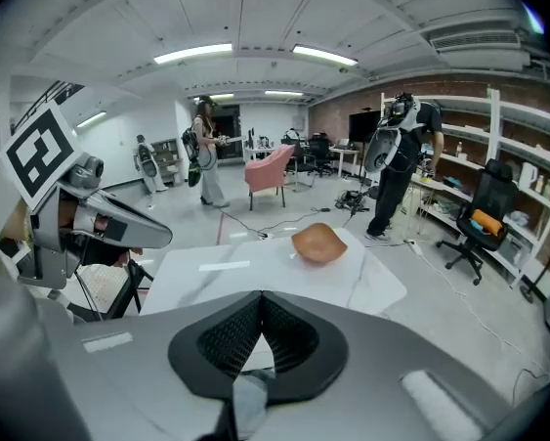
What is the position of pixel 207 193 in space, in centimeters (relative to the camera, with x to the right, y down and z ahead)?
(-105.7, -43.1, 215.7)

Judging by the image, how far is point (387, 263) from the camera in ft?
3.728

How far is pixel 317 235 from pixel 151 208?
2928 mm

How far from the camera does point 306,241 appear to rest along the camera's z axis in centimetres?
69.1

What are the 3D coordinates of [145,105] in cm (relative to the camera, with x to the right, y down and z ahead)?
(-347.3, -316.6, 249.9)

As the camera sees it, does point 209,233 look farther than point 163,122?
No

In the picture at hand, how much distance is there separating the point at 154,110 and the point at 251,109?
3.231 m

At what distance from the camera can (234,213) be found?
6.548 feet

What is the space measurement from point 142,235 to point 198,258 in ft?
1.918

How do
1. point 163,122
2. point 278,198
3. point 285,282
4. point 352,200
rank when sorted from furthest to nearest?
point 163,122, point 278,198, point 352,200, point 285,282

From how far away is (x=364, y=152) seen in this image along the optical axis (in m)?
3.298

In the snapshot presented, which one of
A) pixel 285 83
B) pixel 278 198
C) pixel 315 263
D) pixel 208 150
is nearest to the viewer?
pixel 315 263

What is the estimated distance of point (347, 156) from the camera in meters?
4.036

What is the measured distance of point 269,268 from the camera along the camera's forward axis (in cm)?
59.7

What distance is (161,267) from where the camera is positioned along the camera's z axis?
55.5 centimetres

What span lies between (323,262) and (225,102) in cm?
605.9

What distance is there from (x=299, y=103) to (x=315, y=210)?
538.0cm

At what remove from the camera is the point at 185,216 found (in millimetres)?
1932

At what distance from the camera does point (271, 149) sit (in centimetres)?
318.4

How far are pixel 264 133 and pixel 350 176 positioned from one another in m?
3.514

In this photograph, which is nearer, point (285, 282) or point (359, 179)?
point (285, 282)

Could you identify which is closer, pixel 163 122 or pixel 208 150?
pixel 208 150

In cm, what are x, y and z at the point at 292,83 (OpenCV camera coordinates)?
(65.0, -440.5, 374.2)
